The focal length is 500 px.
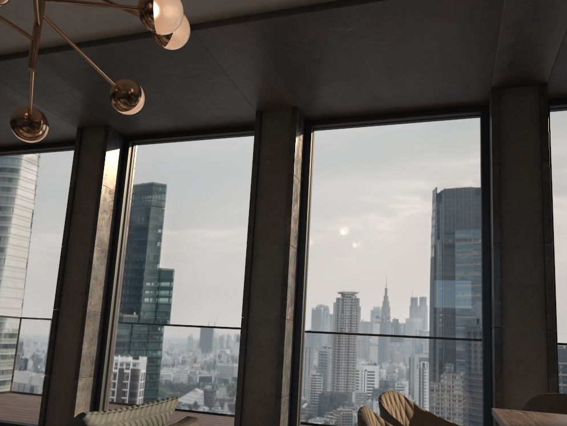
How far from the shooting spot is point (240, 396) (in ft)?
12.7

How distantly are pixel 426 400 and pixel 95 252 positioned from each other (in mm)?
3190

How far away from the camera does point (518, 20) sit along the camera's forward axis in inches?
124

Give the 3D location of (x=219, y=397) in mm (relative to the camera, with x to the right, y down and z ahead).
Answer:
(-558, 1593, 4231)

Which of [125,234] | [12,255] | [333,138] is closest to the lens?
[333,138]

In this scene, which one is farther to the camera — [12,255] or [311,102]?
[12,255]

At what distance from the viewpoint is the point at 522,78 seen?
12.4ft

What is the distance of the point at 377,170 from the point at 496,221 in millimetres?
1096

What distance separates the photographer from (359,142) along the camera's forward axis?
4450 mm

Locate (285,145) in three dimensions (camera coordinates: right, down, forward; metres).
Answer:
(0.02, -0.57, 4.36)

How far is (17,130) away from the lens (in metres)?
2.74

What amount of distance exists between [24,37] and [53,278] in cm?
241

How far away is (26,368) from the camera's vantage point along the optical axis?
492 centimetres

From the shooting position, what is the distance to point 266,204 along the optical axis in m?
4.27

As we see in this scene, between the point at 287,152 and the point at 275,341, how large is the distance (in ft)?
5.19

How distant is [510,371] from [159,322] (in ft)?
9.78

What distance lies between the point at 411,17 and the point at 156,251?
9.87ft

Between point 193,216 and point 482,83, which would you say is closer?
point 482,83

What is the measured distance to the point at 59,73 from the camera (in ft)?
13.4

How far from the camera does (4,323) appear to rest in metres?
5.15

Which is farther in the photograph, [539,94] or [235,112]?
[235,112]

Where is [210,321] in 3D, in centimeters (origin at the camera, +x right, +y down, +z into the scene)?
(-65, 97, 444)

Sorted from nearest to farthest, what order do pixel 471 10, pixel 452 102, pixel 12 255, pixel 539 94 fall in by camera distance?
pixel 471 10, pixel 539 94, pixel 452 102, pixel 12 255
